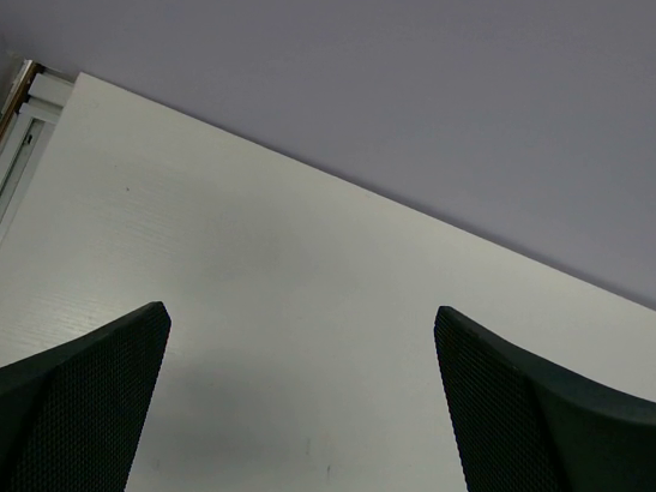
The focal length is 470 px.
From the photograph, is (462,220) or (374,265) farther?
(462,220)

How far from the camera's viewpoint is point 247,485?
0.365 meters

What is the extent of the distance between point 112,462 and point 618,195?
422 millimetres

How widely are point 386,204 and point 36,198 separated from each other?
30.9cm

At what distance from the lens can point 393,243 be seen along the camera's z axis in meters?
0.473

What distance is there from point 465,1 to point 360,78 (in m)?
0.091

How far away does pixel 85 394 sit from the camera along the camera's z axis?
3.80 inches

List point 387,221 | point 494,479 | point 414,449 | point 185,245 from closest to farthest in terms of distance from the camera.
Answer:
1. point 494,479
2. point 185,245
3. point 414,449
4. point 387,221

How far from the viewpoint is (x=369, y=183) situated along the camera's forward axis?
0.466 meters

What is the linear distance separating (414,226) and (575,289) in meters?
0.233

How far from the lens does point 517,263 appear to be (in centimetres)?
53.5

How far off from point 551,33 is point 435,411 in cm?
33.5

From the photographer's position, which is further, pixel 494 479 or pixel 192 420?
pixel 192 420

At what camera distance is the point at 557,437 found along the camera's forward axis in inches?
2.84

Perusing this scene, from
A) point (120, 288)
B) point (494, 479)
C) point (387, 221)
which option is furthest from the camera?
point (387, 221)

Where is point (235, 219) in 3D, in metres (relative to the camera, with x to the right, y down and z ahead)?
(-0.081, -0.023, 0.410)

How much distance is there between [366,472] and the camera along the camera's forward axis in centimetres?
40.8

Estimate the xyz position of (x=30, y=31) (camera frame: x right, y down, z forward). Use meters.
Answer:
(-0.224, -0.161, 0.348)

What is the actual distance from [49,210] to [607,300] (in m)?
0.614

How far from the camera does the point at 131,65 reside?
364 mm

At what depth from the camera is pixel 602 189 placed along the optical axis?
39.3 cm

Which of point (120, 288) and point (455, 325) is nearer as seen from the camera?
point (455, 325)

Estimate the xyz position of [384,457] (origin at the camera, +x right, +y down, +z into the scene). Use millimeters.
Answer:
(51, 190, 418)
